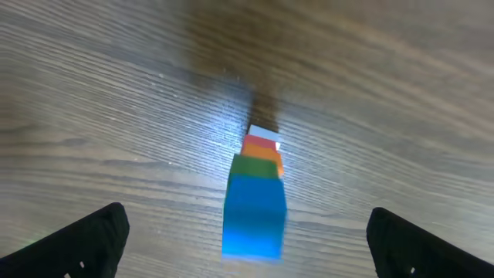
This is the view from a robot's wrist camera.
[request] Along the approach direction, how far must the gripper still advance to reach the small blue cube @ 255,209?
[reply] 1.2 centimeters.
